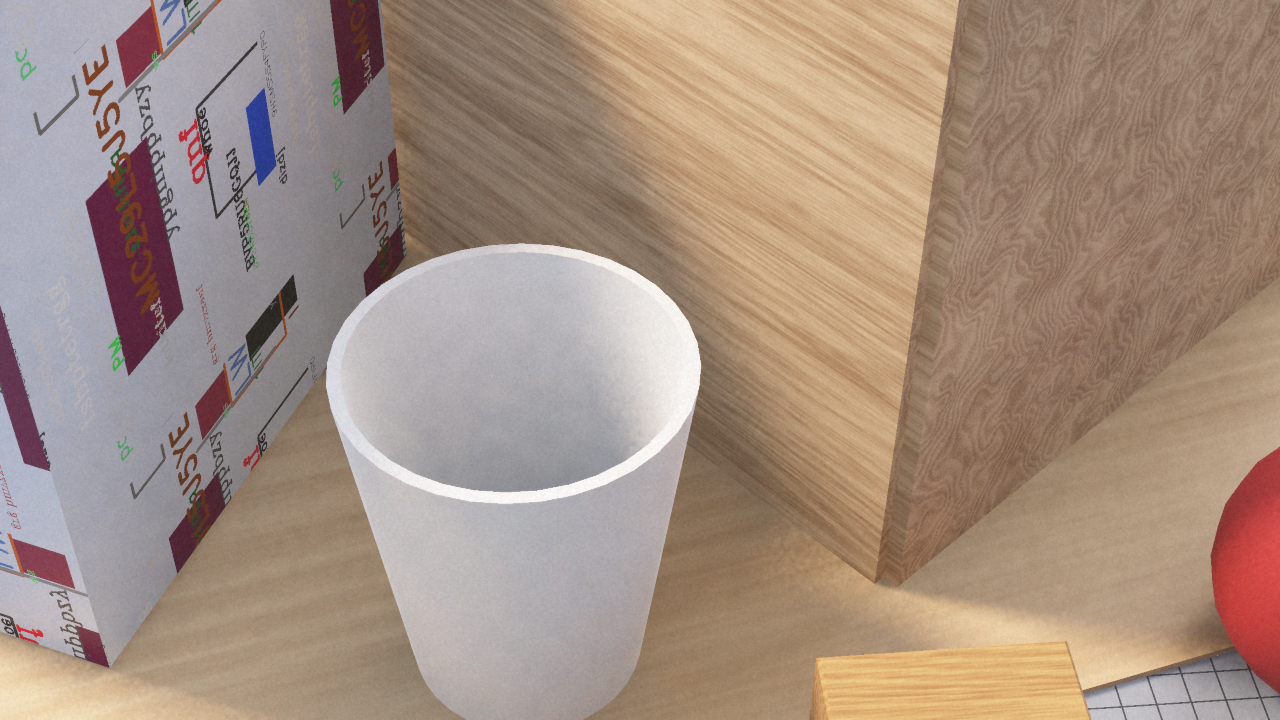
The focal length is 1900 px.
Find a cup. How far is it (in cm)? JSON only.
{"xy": [518, 416], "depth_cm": 46.6}
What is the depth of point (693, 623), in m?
0.481
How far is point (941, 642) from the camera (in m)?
0.477
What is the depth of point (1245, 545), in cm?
44.0
